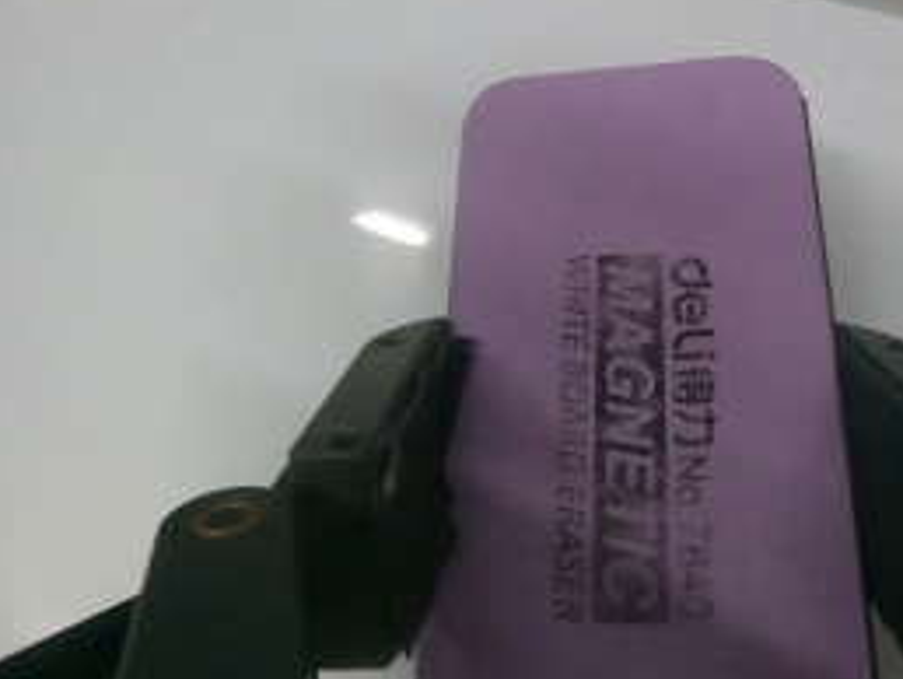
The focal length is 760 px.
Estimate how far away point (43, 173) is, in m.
0.16
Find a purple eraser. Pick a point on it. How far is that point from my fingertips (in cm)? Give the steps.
Where the fingertips would meet: at (618, 386), depth ≈ 11.2 cm
Purple eraser: at (645, 635), depth ≈ 7.8 cm
Forward = object depth − fingertip depth = 7.8 − 11.2 = -3.4 cm
Right of the fingertips ≈ 0.0 cm
Down from the fingertips ≈ 2.4 cm
Total distance = √(forward² + right² + down²) = √((-3.4)² + 0.0² + 2.4²) = 4.2 cm
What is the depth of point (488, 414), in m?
0.09
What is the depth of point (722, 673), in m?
0.08
